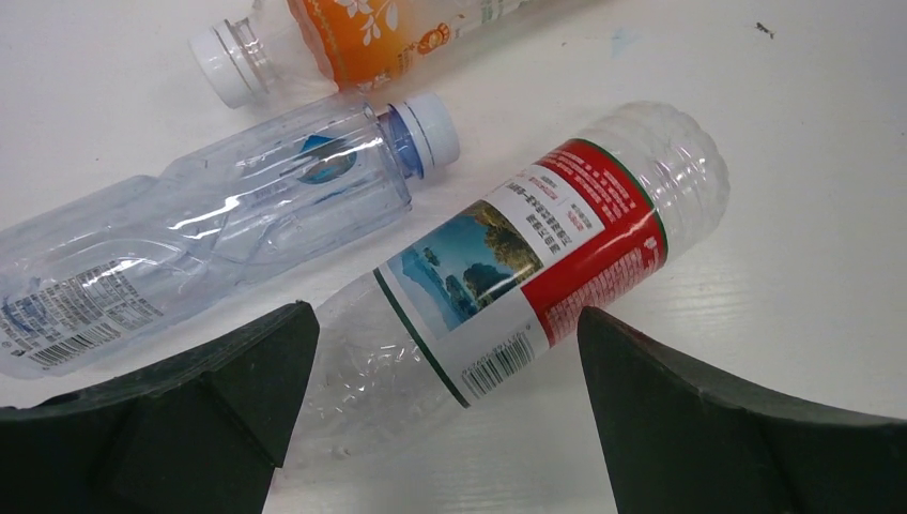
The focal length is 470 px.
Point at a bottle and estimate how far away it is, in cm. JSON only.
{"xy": [118, 265], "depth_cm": 15.3}
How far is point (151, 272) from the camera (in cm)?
15.7
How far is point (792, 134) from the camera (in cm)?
24.4
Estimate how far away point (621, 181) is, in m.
0.161
